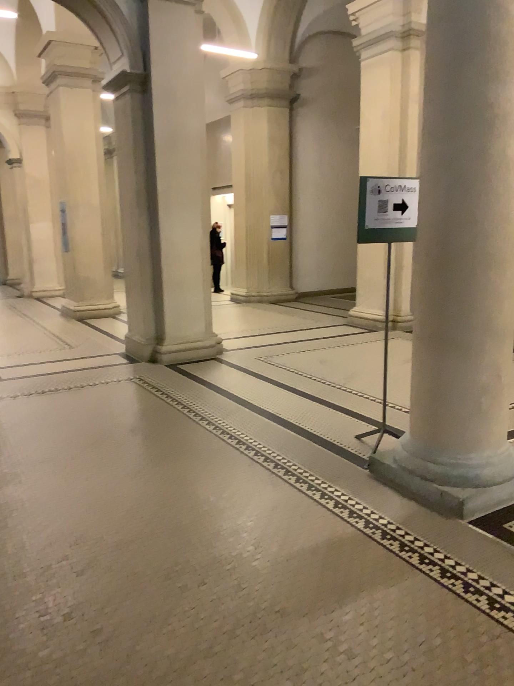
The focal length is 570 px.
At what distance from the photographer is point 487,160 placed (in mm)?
2816

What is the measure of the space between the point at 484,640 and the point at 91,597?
156 cm

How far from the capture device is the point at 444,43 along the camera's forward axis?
291 cm

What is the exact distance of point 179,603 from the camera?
2.34 metres

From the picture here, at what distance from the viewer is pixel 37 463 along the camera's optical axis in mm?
3756

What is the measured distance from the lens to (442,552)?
8.77ft

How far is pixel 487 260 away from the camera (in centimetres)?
291

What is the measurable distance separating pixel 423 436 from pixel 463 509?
1.51 feet

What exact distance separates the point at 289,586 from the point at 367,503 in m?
0.86

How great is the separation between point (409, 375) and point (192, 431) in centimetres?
179

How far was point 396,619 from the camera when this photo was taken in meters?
2.22

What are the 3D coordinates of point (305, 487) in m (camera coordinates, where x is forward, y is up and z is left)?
(3.37, -0.90, -0.29)

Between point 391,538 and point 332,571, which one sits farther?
point 391,538

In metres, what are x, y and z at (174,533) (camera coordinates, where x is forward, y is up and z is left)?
(2.88, -1.00, 0.41)

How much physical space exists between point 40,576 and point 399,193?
2891mm

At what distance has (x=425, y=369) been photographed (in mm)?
3236

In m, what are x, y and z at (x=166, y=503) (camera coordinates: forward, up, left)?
(3.19, -0.94, 0.50)

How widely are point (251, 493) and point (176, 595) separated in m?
0.98

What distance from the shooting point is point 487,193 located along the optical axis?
9.32 feet
